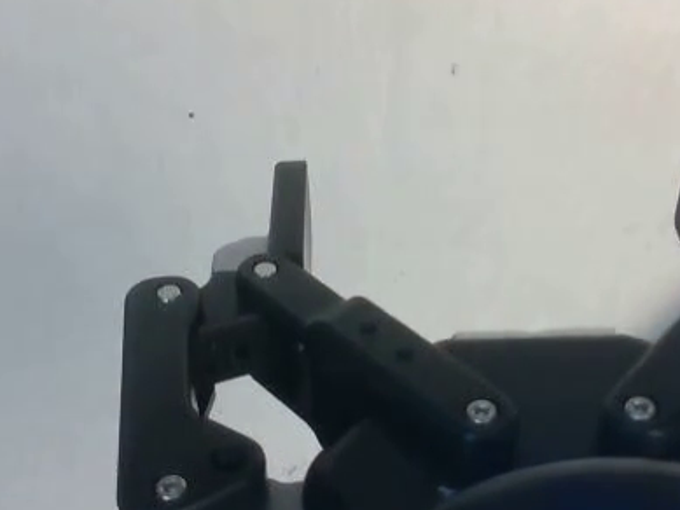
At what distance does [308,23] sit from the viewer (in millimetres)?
444

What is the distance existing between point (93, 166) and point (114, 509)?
0.222 m

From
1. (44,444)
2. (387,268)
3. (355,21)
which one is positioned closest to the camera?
(355,21)

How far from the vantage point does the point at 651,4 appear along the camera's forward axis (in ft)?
1.476

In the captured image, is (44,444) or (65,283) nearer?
(65,283)

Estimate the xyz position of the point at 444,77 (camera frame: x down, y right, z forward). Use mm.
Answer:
(-76, 45, 461)

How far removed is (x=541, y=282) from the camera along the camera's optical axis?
52.7cm

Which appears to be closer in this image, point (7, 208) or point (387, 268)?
point (7, 208)

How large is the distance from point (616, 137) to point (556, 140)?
0.089ft

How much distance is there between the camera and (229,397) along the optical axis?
556mm

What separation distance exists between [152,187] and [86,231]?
39mm

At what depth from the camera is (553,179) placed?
49.4cm

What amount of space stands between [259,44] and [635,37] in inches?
6.24

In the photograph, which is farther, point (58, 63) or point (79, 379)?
point (79, 379)

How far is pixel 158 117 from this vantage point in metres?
0.463

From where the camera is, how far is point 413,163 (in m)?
0.484

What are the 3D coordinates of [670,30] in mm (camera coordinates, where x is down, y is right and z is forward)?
(-95, 140, 457)

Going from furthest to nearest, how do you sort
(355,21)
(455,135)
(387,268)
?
(387,268) > (455,135) > (355,21)

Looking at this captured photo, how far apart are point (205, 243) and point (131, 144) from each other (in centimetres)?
5.9

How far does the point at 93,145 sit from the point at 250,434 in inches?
7.29

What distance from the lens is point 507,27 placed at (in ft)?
1.479

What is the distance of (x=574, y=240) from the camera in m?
0.514

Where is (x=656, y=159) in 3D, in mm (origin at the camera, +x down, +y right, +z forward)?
(-44, 146, 492)
